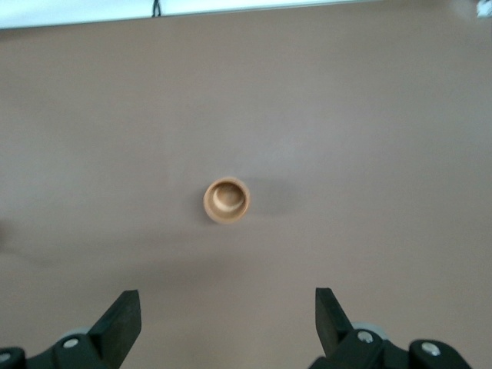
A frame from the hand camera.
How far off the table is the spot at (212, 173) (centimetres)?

0.0 centimeters

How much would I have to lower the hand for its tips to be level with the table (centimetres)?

49.3 centimeters

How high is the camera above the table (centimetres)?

65.4 centimeters

